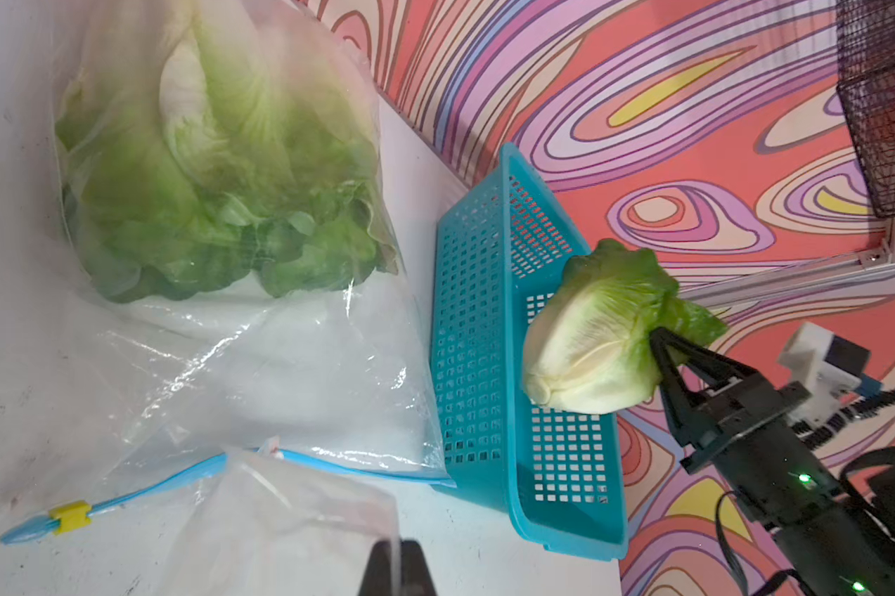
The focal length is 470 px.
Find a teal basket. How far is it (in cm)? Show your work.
Position in the image: (474, 327)
Opposite edges: (492, 172), (534, 542)
Size in the image = sqrt((534 - 492)**2 + (542 - 172)**2) = 372 px
Real size ~ 31.2 cm
Depth = focal length * real size / size in the image = 470 * 31.2 / 372 = 39.4 cm
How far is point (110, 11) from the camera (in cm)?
23.4
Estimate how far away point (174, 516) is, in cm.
25.4
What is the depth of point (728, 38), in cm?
47.6
